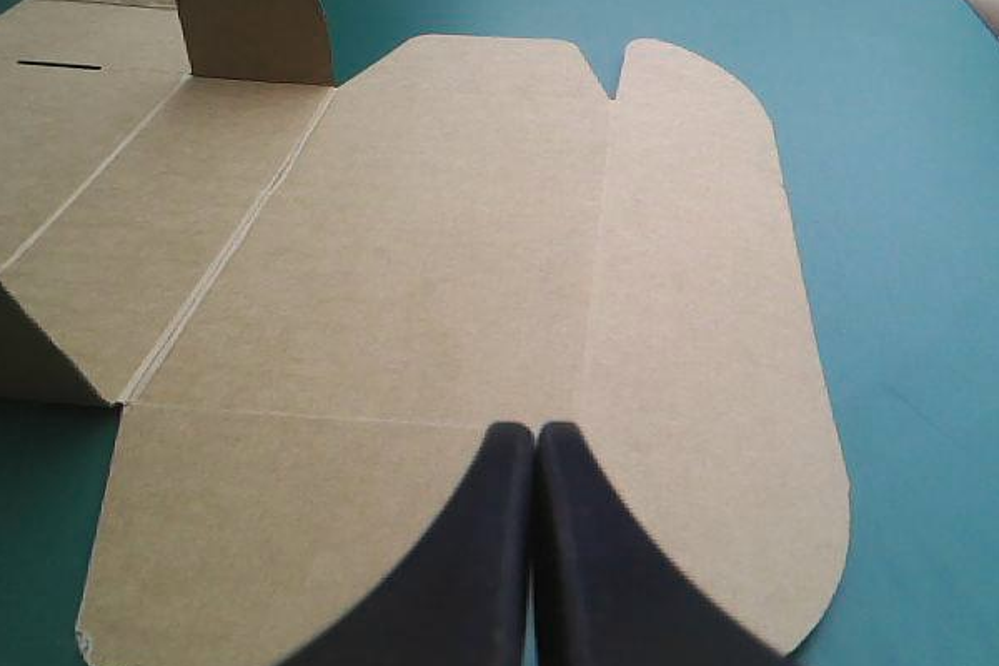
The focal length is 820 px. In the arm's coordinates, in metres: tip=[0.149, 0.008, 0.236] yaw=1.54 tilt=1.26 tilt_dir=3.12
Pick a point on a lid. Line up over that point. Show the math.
Lid: at (495, 272)
Spot straight below the gripper: below the picture
Offset right in the picture ~ -0.017 m
Offset up in the picture ~ 0.241 m
Picture right, in the arm's axes = (cos(yaw), sin(yaw)) = (cos(1.54), sin(1.54)) = (0.031, 1.000)
Picture up, in the arm's axes = (-sin(yaw), cos(yaw)) = (-1.000, 0.031)
Move = offset right * picture right + offset up * picture up = -0.017 * (0.031, 1.000) + 0.241 * (-1.000, 0.031) = (-0.242, -0.010) m
Target = tip + move = (0.149, 0.008) + (-0.242, -0.010) = (-0.093, -0.002) m
Distance to move = sqrt((-0.242)**2 + (-0.010)**2) = 0.242 m
Lined up before the move (within 0.02 m)? 0.242 >= 0.02, so no
